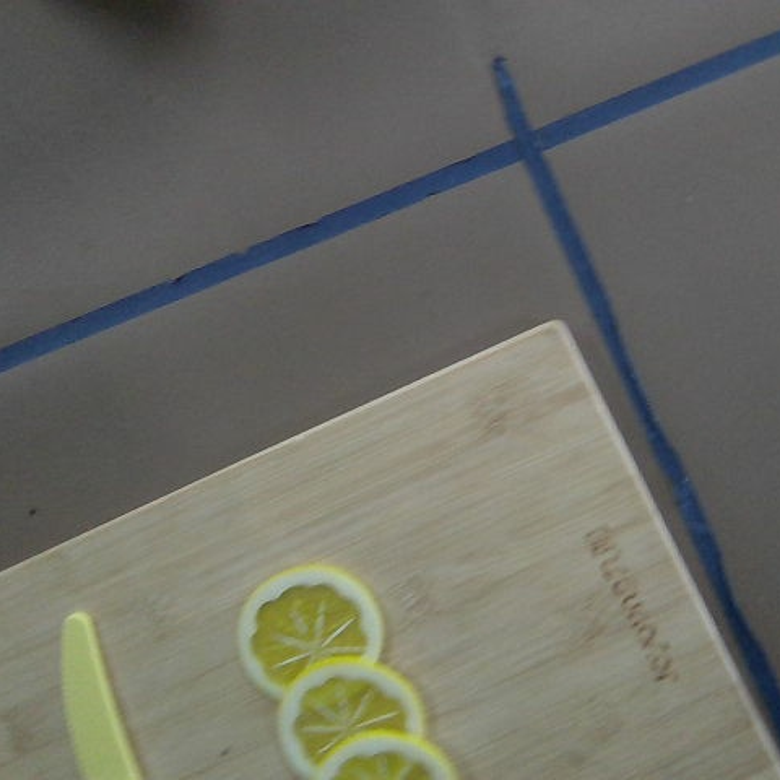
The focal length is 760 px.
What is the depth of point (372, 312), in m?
0.33
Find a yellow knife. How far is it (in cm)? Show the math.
Position in the image: (101, 743)
Endpoints: (65, 709), (113, 694)
Apparent size = √((113 - 65)² + (709 - 694)²) = 50 px
Actual size ≈ 2.1 cm
Distance from the camera = focal length · actual size / apparent size = 760 · 2.1 / 50 = 31.9 cm
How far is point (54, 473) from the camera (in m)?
0.33
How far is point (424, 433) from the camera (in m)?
0.31
